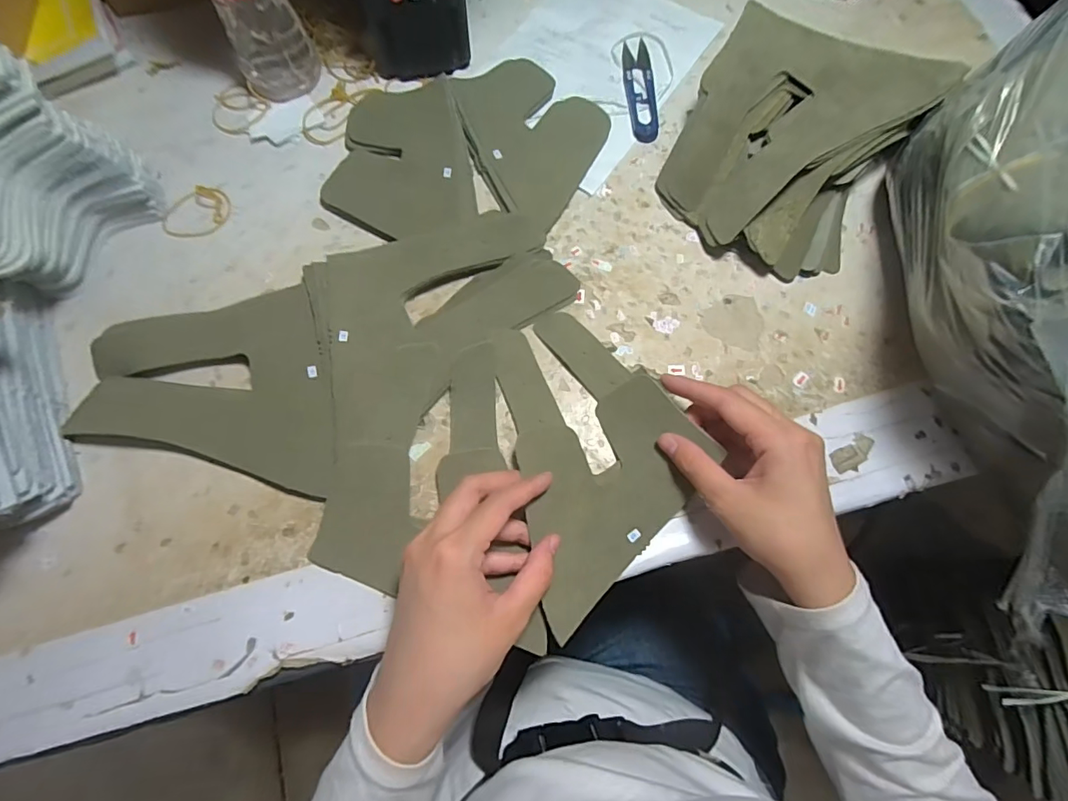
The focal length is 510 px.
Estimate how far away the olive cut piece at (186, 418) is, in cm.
33.1
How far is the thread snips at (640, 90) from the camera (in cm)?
41.2
